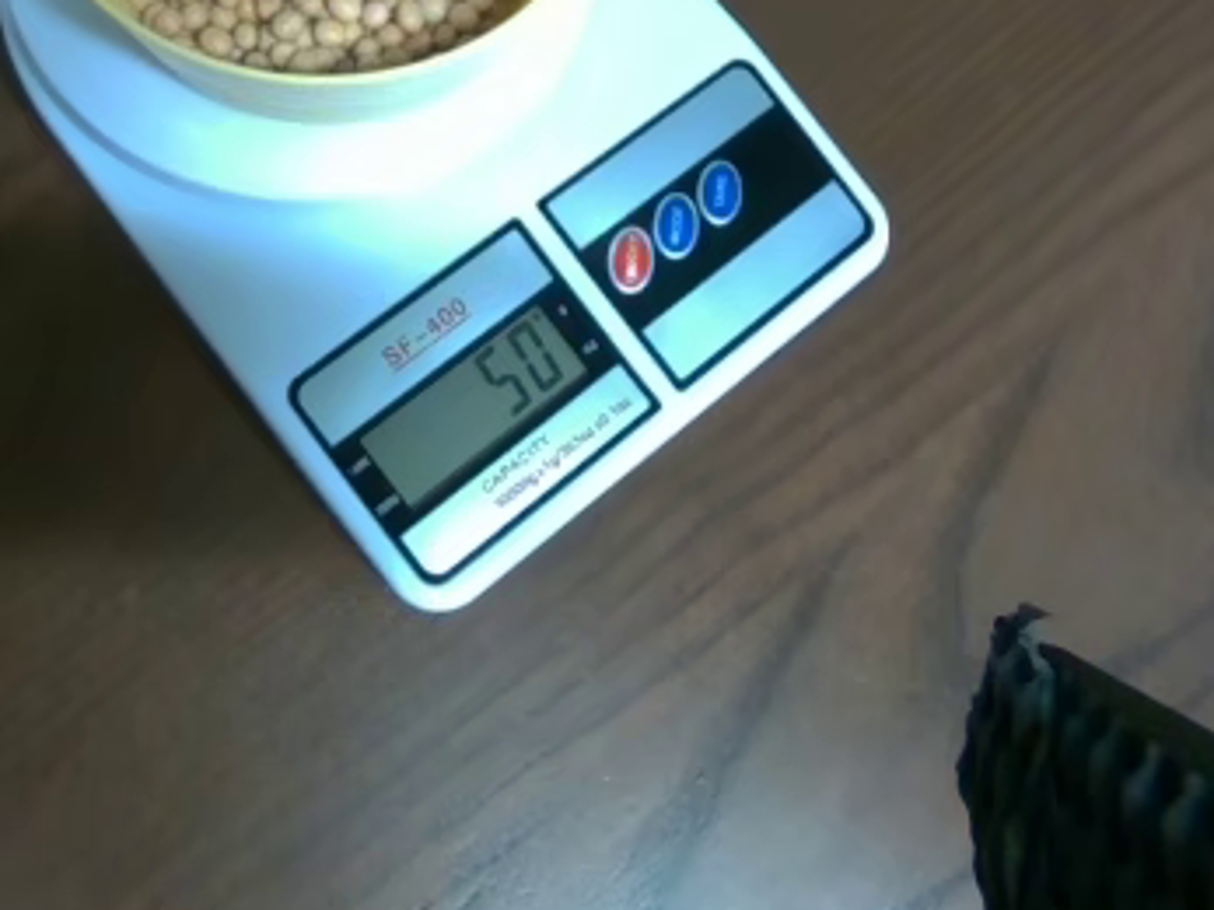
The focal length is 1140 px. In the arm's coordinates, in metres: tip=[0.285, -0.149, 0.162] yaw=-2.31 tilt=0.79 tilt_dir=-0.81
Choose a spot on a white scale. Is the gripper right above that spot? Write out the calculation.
White scale: at (491, 274)
Going straight down, the gripper lands at: (394, 700)
Offset right in the image ~ 0.021 m
Offset up in the image ~ 0.093 m
Image right, in the arm's axes = (cos(yaw), sin(yaw)) = (cos(-2.31), sin(-2.31)) = (-0.674, -0.739)
Image up, in the arm's axes = (-sin(yaw), cos(yaw)) = (0.739, -0.674)
Move = offset right * image right + offset up * image up = 0.021 * (-0.674, -0.739) + 0.093 * (0.739, -0.674) = (0.055, -0.078) m
Target = tip + move = (0.285, -0.149) + (0.055, -0.078) = (0.340, -0.227) m
Length of the move = sqrt(0.055**2 + (-0.078)**2) = 0.095 m
Lined up (within 0.02 m)? 0.095 >= 0.02, so no
